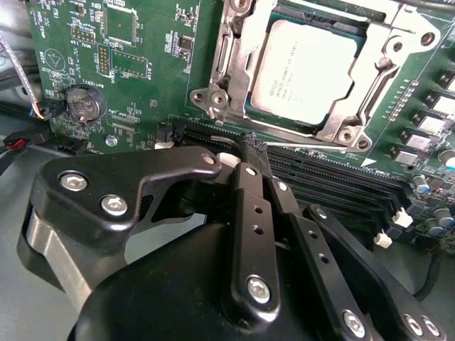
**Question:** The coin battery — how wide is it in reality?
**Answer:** Maybe 2.5 cm.

